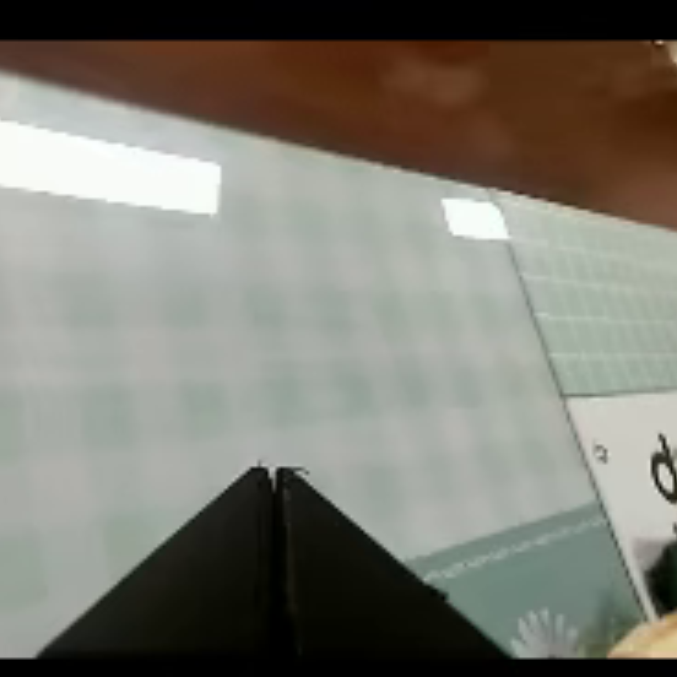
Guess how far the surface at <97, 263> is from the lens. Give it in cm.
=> I'd say 57.0 cm.
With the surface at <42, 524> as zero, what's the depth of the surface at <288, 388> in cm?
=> 17.2 cm behind.
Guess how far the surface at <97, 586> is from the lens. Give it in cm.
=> Depth: 48.7 cm.
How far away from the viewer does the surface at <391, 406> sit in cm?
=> I'd say 72.5 cm.
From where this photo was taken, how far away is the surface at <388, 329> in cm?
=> Maybe 75.9 cm.
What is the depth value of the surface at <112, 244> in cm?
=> The surface at <112, 244> sits about 58.4 cm away.
